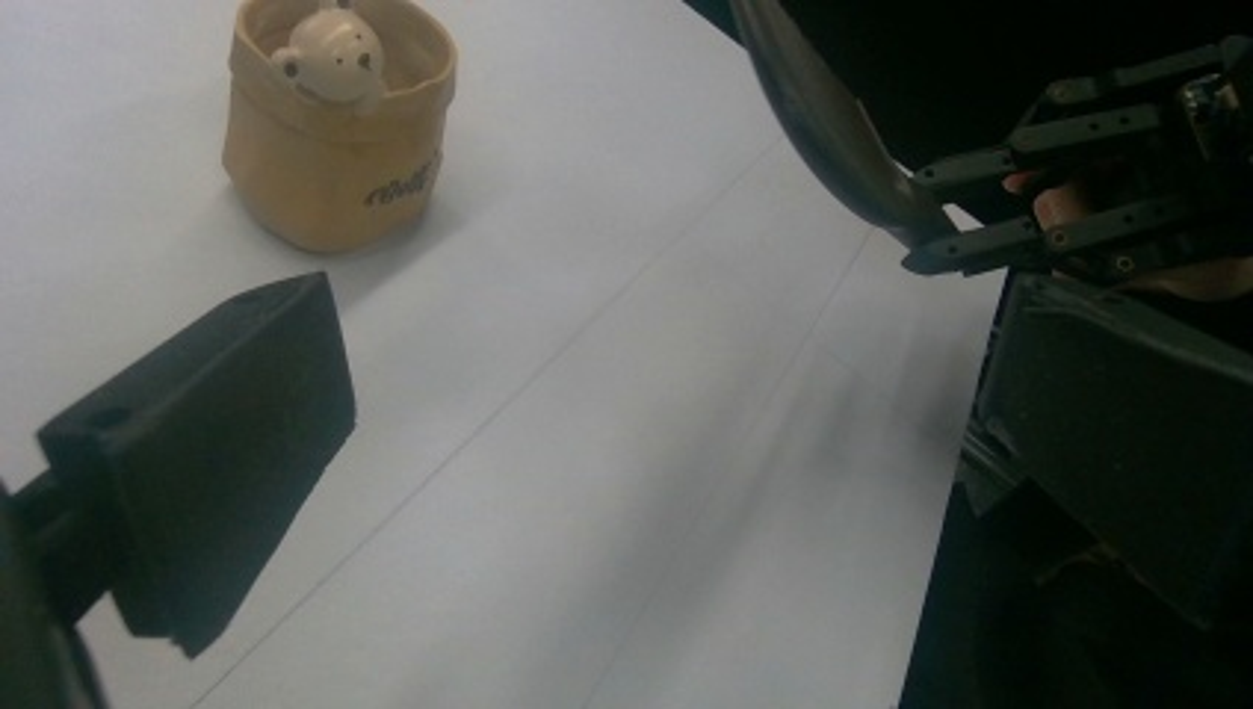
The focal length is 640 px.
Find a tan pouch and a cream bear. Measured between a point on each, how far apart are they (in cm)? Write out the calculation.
Tan pouch: pixel (338, 152), depth ≈ 22.9 cm
Cream bear: pixel (326, 60), depth ≈ 19.5 cm
Difference across the image ≈ 2.1 cm
Depth difference = 22.9 − 19.5 = 3.4 cm
Straight-line distance = √(difference across the image² + depth difference²) = √(2.1² + 3.4²) = 4.0 cm
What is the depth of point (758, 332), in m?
0.350
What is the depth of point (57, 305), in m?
0.219
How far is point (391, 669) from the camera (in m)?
0.199
